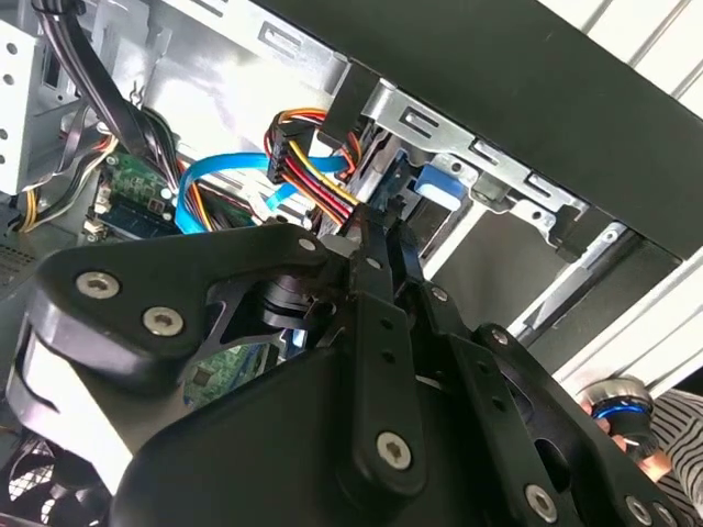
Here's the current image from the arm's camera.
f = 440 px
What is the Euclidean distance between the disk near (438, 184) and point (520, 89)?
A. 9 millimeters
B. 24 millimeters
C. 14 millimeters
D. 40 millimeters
D.
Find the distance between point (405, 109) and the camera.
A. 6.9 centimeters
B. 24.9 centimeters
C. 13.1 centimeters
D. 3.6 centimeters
C.
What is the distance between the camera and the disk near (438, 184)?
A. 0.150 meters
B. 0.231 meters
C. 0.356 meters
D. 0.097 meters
A.
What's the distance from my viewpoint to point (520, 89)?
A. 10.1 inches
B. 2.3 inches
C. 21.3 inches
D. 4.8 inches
D.
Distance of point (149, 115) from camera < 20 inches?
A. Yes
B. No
A.
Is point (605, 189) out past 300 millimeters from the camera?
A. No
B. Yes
A.
